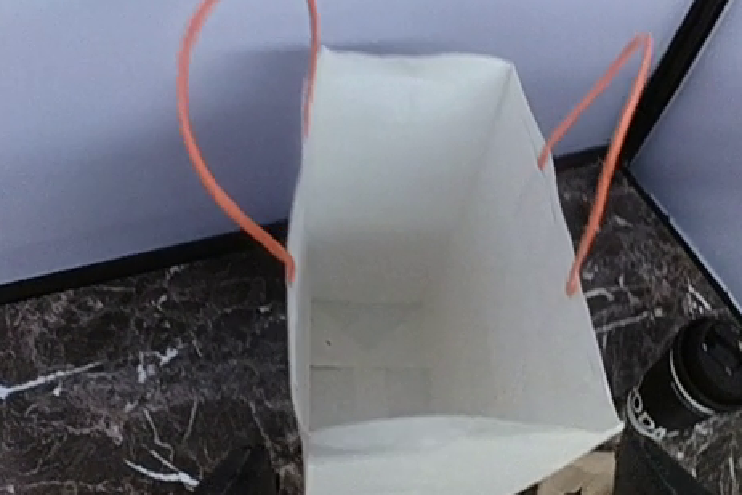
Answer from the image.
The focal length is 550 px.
Along the direction of approach, how far does the bag at pixel x=447, y=372 lie ahead of the tips? (in cm) Roughly is fine. Just the number.
24
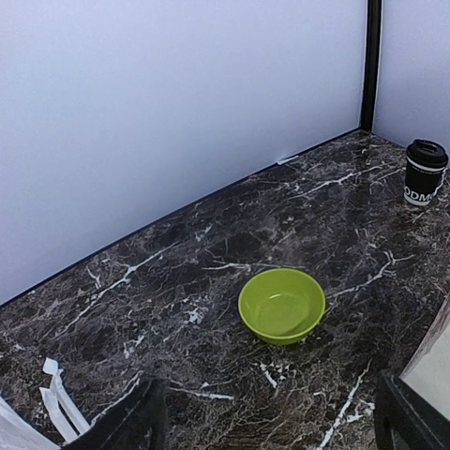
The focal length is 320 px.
Along the direction of approach, how far does the lime-green bowl at pixel x=282, y=300 lie ahead of the tips? (in cm) Roughly is fine. Just the number.
31
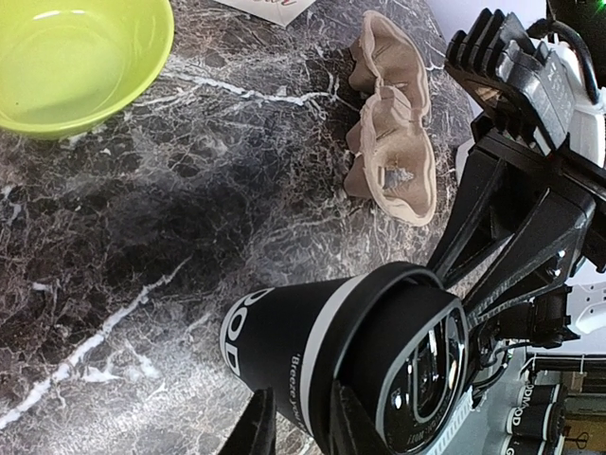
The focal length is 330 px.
Along the direction of approach, how far does the lime-green bowl at pixel x=79, y=59 lie ahead of the tips? (in cm) Roughly is fine. Just the number.
10
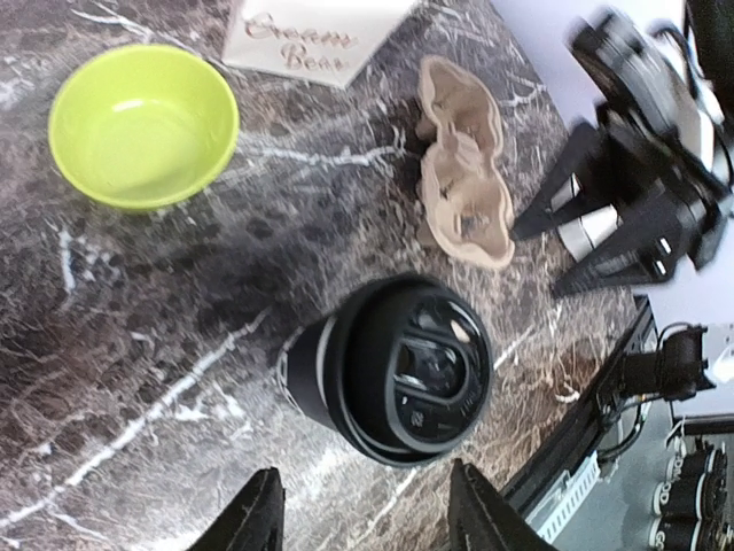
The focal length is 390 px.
Along the direction of approach, how far does the smooth lime-green bowl at pixel x=143, y=121 lie ahead of the tips? (in cm) Roughly is fine. Just the number.
18
